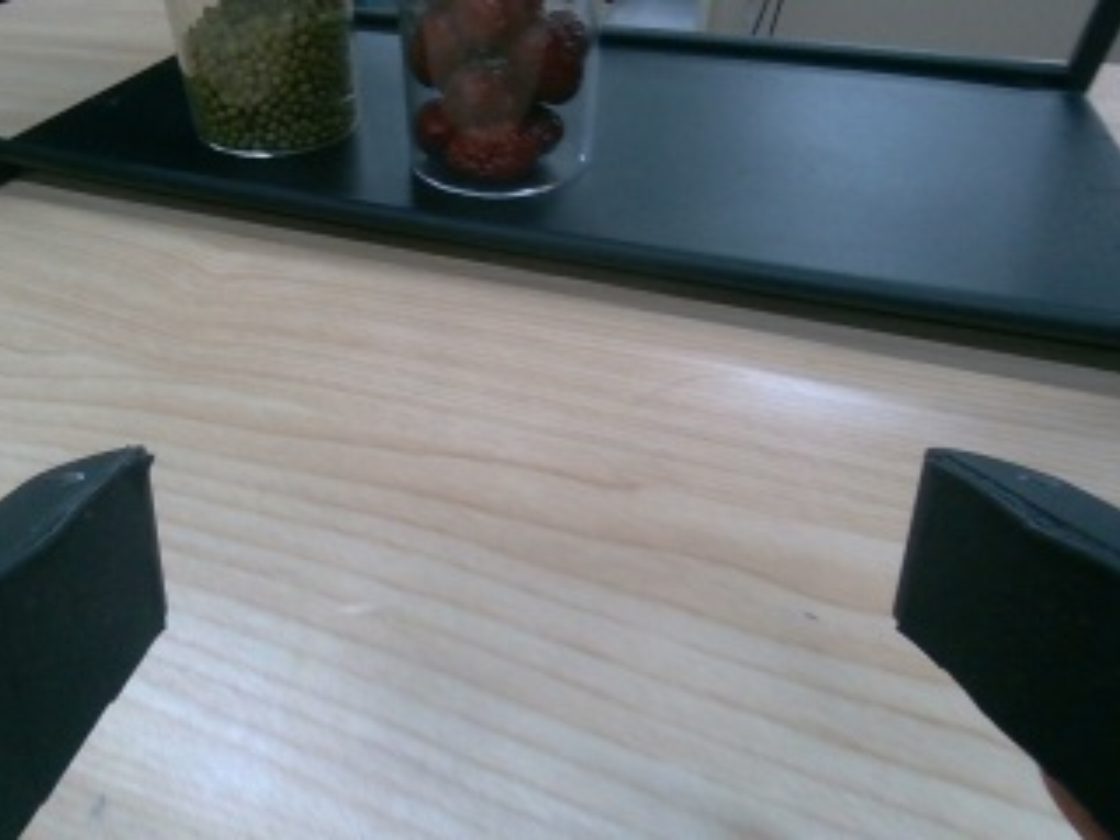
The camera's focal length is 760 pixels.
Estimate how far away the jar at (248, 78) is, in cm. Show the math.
Actual size ≈ 5.9 cm
Edges: (183, 78), (351, 78)
Size in the image = 351 − 183 = 168 px
Depth = focal length × actual size ÷ size in the image = 760 × 5.9 ÷ 168 = 26.7 cm
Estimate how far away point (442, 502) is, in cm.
16.4
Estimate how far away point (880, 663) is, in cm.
13.4
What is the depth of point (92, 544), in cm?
7.4
